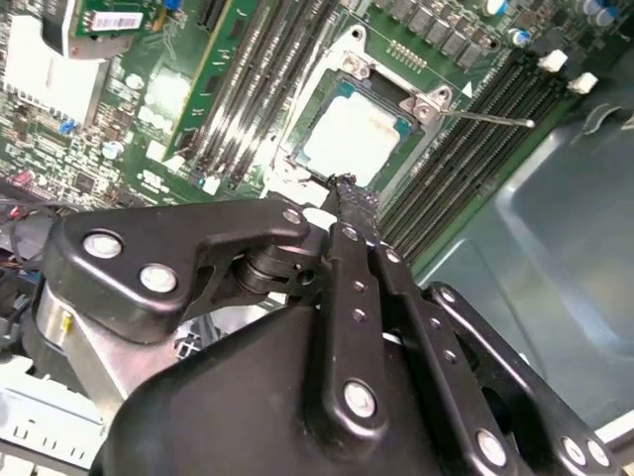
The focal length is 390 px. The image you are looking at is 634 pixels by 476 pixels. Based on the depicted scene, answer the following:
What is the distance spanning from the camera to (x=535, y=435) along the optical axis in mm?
85

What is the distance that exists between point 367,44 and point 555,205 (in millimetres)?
124

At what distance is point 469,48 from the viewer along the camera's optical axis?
19.2cm

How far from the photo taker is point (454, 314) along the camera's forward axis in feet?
0.362

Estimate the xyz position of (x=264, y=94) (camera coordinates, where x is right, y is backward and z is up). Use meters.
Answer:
(-0.028, -0.213, 0.077)

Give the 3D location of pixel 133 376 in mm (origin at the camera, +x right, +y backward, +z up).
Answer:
(-29, -63, -23)

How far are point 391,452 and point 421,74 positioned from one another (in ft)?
0.626

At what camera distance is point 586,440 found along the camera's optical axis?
8.6 centimetres

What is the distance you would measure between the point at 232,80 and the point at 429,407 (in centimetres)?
18.9

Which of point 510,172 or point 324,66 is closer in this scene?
point 324,66

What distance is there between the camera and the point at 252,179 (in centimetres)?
24.2

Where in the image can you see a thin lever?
(485, 117)

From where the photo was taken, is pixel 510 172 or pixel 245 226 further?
pixel 510 172

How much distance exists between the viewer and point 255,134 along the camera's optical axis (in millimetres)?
225

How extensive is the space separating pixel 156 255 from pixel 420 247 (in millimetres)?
208

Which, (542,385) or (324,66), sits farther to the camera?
(324,66)

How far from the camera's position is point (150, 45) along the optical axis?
207 millimetres

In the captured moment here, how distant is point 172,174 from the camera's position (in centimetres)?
24.5
